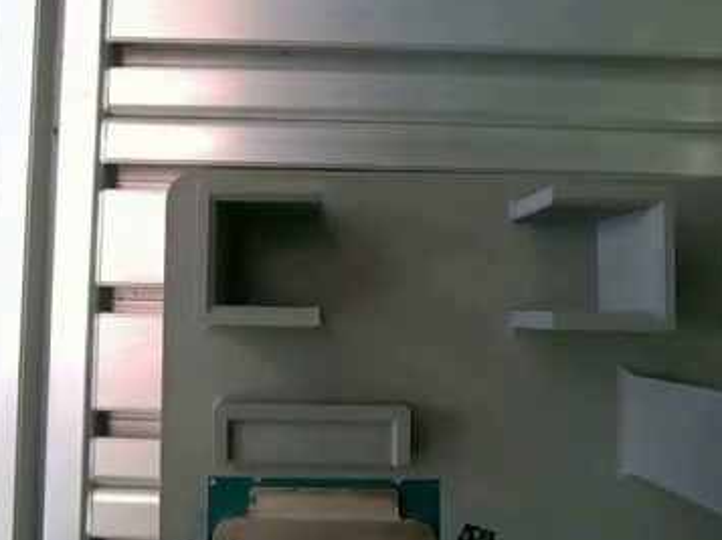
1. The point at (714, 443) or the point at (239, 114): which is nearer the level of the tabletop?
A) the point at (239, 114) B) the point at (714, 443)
A
